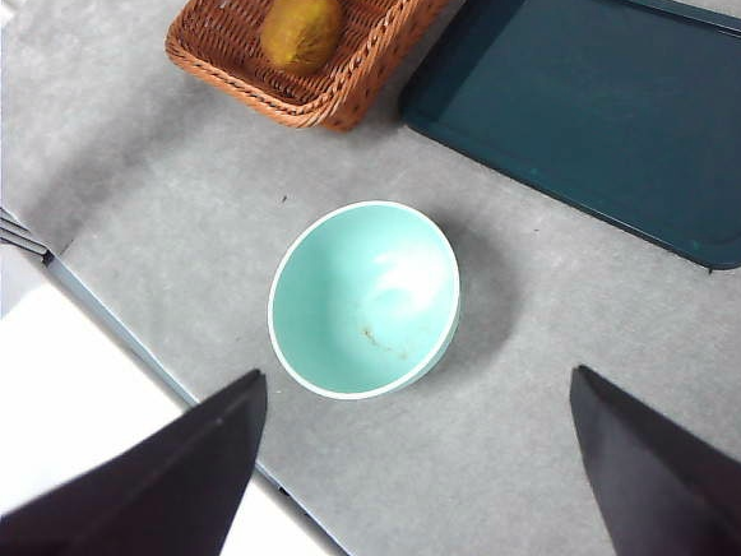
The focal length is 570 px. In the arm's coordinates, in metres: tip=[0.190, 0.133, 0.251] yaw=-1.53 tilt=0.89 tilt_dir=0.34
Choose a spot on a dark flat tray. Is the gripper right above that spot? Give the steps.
Dark flat tray: at (617, 102)
Where the gripper would land: (558, 480)
Gap right in the picture: about 0.065 m
Gap up in the picture: about 0.233 m
Picture right, in the arm's axes = (cos(yaw), sin(yaw)) = (cos(-1.53), sin(-1.53)) = (0.041, -0.999)
Picture up, in the arm's axes = (-sin(yaw), cos(yaw)) = (0.999, 0.041)
Move = gap right * picture right + gap up * picture up = 0.065 * (0.041, -0.999) + 0.233 * (0.999, 0.041) = (0.235, -0.055) m
New position = tip + move = (0.190, 0.133) + (0.235, -0.055) = (0.425, 0.078) m
Distance to move = sqrt(0.235^2 + (-0.055)^2) = 0.241 m
Lined up (within 0.02 m)? 0.241 >= 0.02, so no
